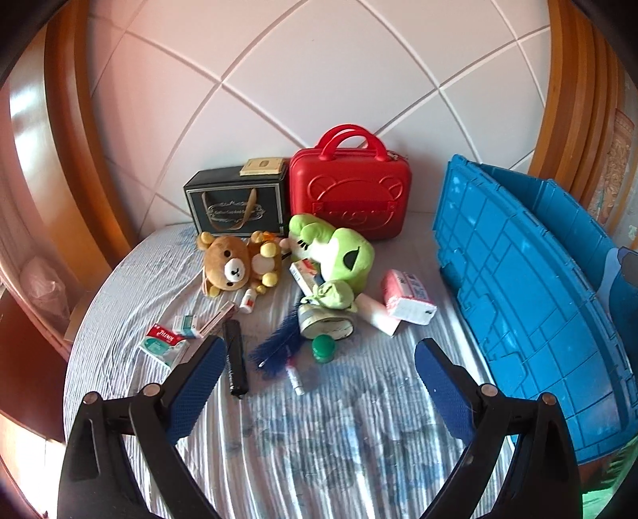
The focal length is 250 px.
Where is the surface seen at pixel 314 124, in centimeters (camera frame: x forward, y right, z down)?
(58.2, -1.2, -39.4)

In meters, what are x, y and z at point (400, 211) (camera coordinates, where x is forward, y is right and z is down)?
(0.590, 0.210, -0.149)

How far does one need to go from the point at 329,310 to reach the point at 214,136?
0.57 m

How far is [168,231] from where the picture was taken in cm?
71.8

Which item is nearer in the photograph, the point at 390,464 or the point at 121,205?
the point at 390,464

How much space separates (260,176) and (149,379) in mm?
529

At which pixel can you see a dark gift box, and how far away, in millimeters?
(237,205), 601 millimeters

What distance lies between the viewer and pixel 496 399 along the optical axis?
61 millimetres

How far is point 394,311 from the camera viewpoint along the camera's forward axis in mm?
430

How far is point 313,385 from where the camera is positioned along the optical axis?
1.307ft

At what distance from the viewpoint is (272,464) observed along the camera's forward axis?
0.29 metres

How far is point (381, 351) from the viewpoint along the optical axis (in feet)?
1.45

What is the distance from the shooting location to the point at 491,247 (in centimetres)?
32.1

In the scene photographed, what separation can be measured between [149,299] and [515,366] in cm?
78.2

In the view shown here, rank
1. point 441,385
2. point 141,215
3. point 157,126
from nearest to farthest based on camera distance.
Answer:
1. point 441,385
2. point 157,126
3. point 141,215

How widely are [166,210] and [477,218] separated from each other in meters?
0.90

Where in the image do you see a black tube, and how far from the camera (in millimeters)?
(235, 361), 400 millimeters

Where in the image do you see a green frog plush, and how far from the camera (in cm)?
(339, 251), 45.8 cm

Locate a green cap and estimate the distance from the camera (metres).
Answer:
(323, 348), 0.407 metres

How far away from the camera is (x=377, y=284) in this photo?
1.840 feet

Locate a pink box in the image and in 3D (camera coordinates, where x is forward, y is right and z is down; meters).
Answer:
(406,298), at (0.417, 0.158, 0.049)

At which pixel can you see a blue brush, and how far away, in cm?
(279, 345), 43.4 cm

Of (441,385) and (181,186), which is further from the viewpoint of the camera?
(181,186)
